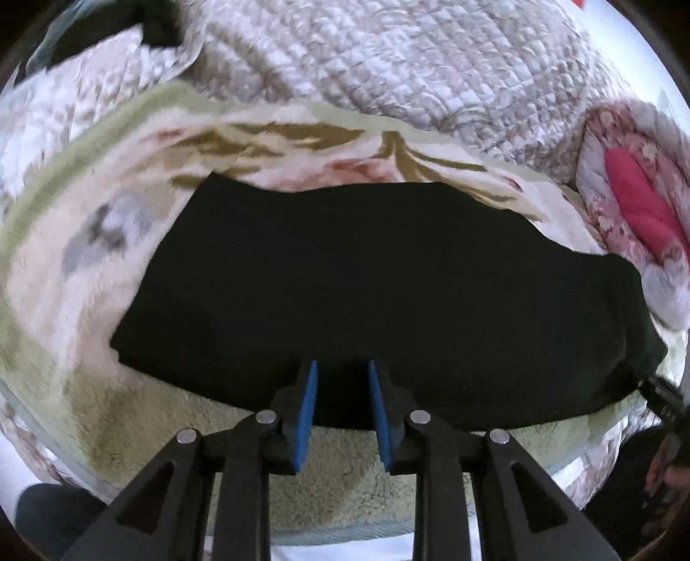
is pixel (x=255, y=230) nearer to camera compared to pixel (x=170, y=480) nope
Depth to pixel (x=279, y=415), please. Tell me briefly. That's 7.8 centimetres.
Which one is less deep in the scene, pixel (x=179, y=311) or pixel (x=249, y=263)? Tell me briefly. Pixel (x=179, y=311) is closest.
